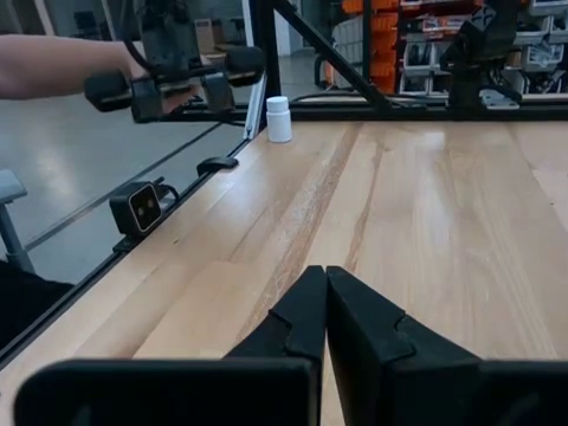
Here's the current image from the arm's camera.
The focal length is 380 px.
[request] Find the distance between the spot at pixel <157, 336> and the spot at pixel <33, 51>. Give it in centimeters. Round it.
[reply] 40 cm
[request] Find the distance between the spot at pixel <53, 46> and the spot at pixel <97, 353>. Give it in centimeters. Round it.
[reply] 39 cm
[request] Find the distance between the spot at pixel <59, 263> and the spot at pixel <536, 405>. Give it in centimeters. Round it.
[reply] 203 cm
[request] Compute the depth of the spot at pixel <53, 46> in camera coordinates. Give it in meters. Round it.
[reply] 0.47 m
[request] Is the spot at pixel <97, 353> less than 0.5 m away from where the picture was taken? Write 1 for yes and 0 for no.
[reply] 1
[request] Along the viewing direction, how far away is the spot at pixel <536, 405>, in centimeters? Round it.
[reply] 4 cm
